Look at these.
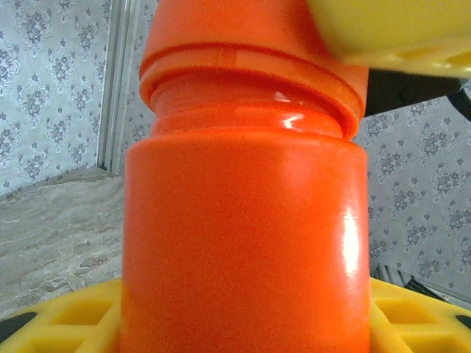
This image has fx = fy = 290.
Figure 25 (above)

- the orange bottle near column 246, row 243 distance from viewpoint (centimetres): 4.4
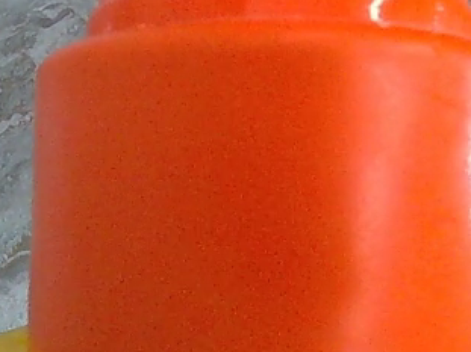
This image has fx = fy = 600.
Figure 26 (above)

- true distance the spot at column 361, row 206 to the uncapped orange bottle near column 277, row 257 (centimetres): 0.8
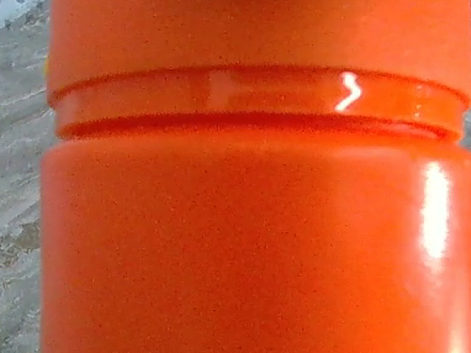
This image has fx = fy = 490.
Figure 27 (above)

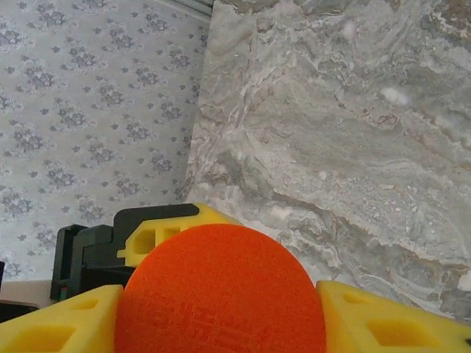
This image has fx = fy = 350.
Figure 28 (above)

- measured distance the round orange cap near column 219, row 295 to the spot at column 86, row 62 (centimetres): 68.5
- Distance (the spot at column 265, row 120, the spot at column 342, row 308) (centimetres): 45.7
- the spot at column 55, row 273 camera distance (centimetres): 16.1
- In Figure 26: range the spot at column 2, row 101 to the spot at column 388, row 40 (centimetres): 37.3
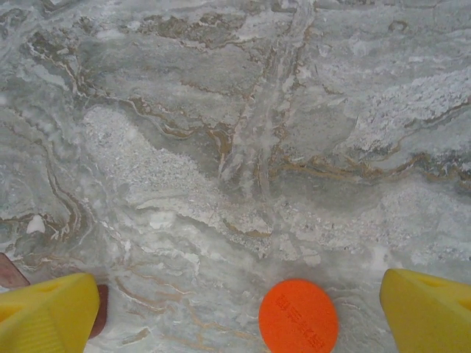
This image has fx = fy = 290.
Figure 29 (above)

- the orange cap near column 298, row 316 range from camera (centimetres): 18.7
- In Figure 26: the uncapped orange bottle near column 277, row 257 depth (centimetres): 4.9
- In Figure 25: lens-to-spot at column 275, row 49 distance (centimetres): 4.6
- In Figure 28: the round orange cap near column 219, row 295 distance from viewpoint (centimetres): 8.1
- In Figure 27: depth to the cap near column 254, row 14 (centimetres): 4.7
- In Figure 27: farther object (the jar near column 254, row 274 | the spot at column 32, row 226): spot at column 32, row 226
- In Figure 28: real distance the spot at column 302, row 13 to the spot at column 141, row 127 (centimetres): 39.4
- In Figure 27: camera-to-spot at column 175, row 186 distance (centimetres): 4.7
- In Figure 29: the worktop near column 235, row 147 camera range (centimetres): 24.8
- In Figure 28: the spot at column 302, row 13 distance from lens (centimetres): 48.5
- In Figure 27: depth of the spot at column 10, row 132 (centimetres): 44.6
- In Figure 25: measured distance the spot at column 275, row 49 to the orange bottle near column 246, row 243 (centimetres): 3.1
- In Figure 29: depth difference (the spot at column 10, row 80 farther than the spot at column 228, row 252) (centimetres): 12.0
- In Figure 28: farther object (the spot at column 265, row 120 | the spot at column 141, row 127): spot at column 141, row 127
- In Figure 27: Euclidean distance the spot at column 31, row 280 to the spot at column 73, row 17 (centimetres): 33.2
